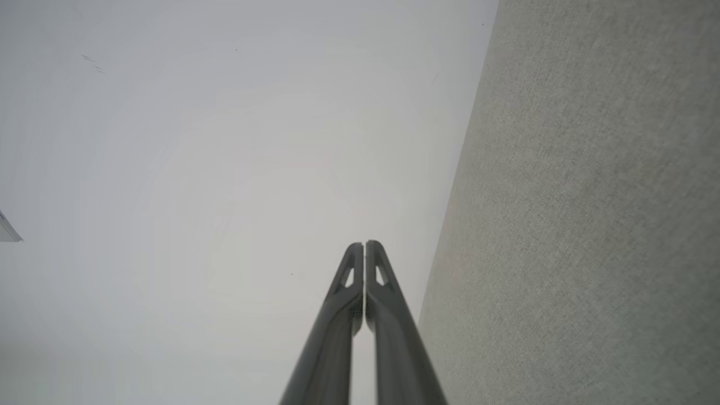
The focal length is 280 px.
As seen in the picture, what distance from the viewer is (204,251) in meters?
0.583

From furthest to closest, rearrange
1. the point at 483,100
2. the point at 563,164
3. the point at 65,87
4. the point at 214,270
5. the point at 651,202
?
the point at 214,270 → the point at 65,87 → the point at 483,100 → the point at 563,164 → the point at 651,202

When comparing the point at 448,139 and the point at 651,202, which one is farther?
the point at 448,139

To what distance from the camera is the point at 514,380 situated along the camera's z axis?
217 millimetres

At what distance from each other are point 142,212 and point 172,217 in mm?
58

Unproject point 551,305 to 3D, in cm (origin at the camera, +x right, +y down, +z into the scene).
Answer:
(12.7, 6.9, 18.0)

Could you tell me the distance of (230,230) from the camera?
1.864ft

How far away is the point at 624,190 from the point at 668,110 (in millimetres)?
40

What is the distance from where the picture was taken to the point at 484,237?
27.6 centimetres

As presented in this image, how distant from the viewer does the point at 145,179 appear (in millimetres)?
505

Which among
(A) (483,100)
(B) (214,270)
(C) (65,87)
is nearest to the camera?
(A) (483,100)

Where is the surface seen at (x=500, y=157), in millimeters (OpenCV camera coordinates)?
(130, -40, 254)

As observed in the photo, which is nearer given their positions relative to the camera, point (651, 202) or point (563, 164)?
point (651, 202)

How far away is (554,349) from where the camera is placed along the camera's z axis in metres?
0.176

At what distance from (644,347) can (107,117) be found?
67.9 cm

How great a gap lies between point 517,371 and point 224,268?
0.573 meters

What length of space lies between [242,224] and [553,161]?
0.535m

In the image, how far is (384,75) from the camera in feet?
1.555

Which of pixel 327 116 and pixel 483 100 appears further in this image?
pixel 327 116

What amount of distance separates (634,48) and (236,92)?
1.596ft

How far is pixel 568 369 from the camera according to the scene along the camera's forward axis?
164mm

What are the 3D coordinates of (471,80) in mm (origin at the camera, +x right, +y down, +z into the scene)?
(201, -215, 491)

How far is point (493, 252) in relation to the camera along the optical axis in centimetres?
25.6
